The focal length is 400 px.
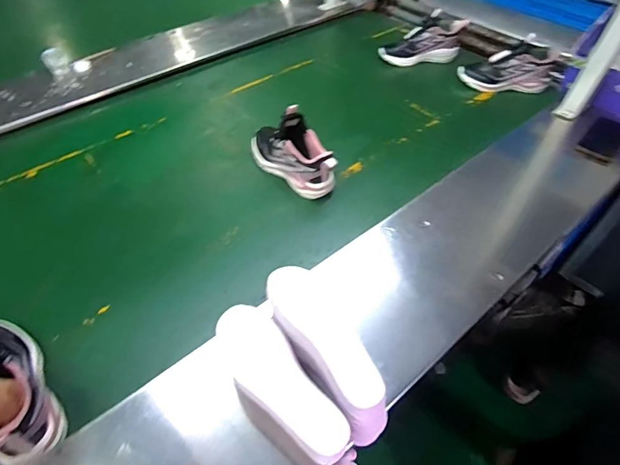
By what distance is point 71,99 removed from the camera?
1034 mm

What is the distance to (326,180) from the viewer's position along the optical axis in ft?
2.668

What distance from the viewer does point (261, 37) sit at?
132.9cm

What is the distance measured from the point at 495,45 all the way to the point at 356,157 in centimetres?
72.5

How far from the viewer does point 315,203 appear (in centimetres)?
84.4

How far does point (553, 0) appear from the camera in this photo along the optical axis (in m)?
1.301

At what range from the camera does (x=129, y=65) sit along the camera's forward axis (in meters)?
1.124

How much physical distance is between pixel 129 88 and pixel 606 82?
1231 millimetres

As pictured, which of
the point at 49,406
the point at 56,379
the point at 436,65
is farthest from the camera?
the point at 436,65

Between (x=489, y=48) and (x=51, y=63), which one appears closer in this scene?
(x=51, y=63)

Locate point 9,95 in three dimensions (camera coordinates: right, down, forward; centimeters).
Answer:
(-80.2, -36.5, 101.3)

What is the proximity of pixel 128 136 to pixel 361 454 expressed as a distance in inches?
40.23

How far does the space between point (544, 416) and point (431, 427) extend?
34.2 cm

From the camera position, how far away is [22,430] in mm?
470

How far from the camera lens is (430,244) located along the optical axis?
75.7 cm

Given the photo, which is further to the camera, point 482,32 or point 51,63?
point 482,32

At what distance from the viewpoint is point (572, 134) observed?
1.059 meters

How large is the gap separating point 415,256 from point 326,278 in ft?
0.593

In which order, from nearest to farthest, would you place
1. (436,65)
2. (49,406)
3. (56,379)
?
(49,406), (56,379), (436,65)

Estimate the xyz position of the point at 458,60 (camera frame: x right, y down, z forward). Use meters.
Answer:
(0.447, -0.525, 1.224)

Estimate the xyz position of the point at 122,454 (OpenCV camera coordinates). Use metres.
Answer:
(-0.236, 0.278, 0.501)

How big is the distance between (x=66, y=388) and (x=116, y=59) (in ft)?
3.100

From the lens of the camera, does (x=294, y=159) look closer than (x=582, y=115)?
Yes
